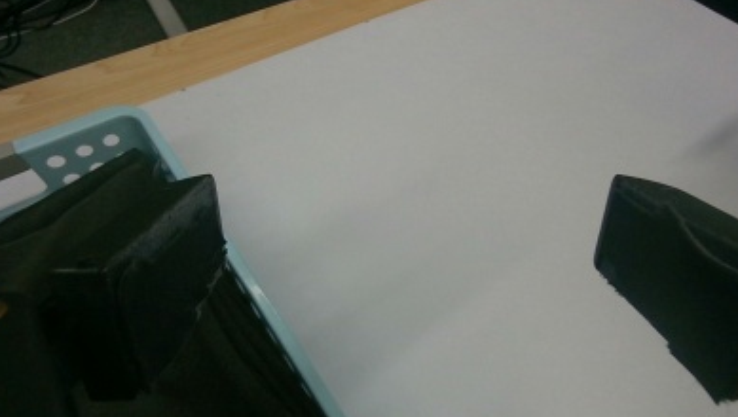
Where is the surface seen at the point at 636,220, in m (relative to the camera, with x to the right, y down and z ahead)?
(0.052, 0.002, 0.078)

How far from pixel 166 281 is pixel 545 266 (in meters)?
0.289

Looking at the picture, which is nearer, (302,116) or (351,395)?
(351,395)

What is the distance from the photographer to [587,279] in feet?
0.992

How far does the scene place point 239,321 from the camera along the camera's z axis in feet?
0.790

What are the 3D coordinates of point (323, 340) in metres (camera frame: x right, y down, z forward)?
(-0.028, 0.083, 0.260)

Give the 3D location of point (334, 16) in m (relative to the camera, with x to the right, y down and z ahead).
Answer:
(-0.039, -0.219, 0.468)

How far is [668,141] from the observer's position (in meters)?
0.394

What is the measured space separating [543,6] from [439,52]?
0.181 meters

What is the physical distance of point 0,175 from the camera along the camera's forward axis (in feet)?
0.727

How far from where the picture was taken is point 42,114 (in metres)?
0.358

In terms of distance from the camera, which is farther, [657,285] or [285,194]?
[285,194]

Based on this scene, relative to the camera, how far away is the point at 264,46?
1.410 feet

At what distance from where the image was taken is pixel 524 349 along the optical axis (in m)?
0.269

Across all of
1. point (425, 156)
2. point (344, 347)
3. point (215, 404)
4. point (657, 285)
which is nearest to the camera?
point (657, 285)

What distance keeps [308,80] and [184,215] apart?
1.089ft

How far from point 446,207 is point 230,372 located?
0.625 ft

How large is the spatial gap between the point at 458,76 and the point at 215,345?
1.071 feet

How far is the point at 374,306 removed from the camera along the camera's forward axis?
0.903ft

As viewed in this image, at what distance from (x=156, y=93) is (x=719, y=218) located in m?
0.415

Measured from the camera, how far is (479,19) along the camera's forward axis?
47.2 centimetres

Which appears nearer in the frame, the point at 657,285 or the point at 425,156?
the point at 657,285

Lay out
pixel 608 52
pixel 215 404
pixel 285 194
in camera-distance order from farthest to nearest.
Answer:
pixel 608 52, pixel 285 194, pixel 215 404
